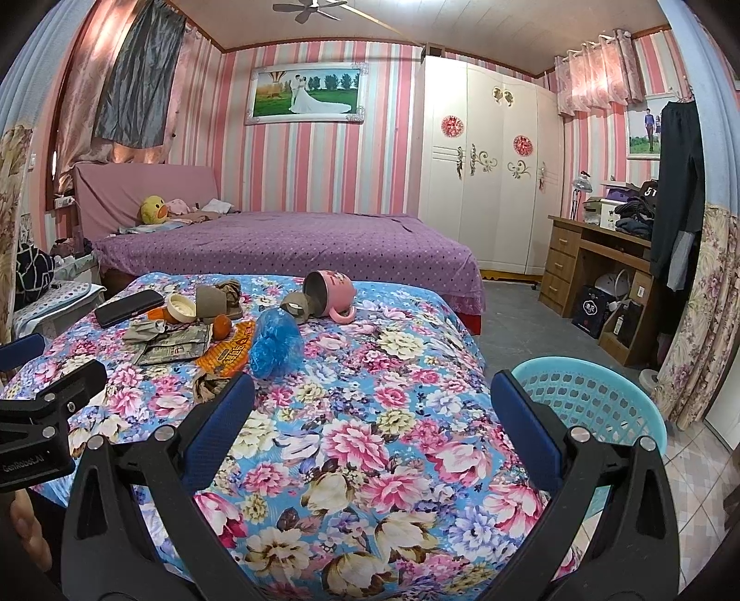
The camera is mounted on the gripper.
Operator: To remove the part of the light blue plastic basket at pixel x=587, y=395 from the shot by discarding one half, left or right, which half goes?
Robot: Right.
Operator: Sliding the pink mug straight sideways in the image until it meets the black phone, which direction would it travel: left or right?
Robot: Left.
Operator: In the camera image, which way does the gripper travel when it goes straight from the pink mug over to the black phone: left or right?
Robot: Left.
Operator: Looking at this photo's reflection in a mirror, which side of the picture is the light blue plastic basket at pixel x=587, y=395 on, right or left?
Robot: Left.
